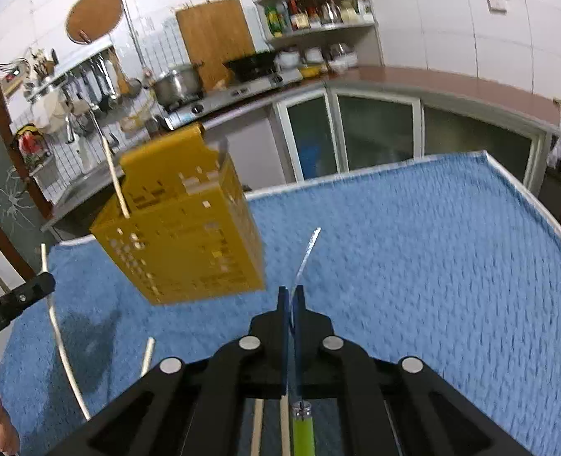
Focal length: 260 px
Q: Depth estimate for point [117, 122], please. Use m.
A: 1.154 meters
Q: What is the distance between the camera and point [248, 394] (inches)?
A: 2.6 inches
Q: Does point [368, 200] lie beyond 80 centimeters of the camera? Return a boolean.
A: false
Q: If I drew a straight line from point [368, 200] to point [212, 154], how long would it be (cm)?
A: 21.3 centimeters
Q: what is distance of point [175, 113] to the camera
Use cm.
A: 93.4 centimeters
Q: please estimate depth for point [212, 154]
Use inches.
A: 9.8 inches
